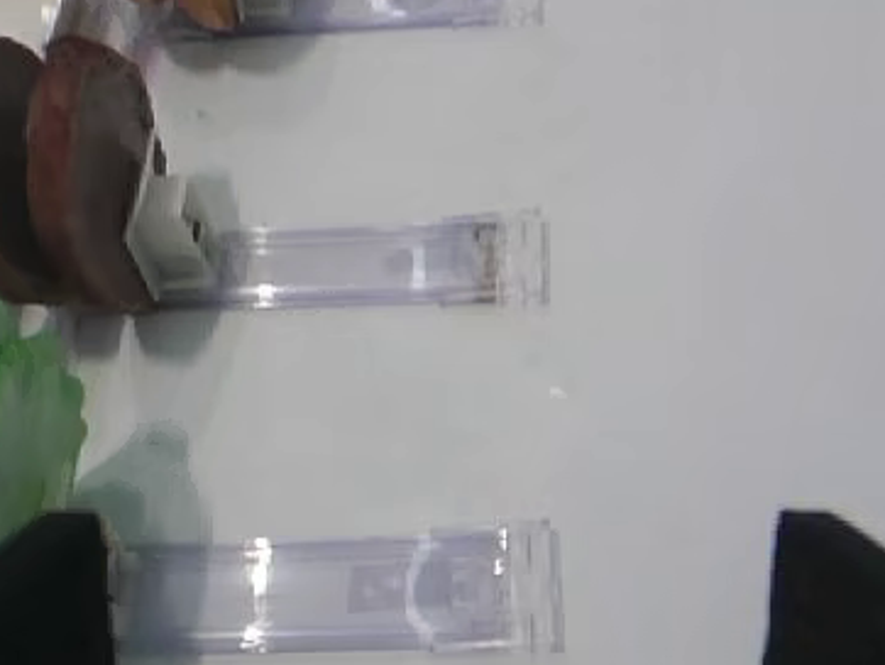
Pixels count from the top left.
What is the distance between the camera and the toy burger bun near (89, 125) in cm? 36.6 cm.
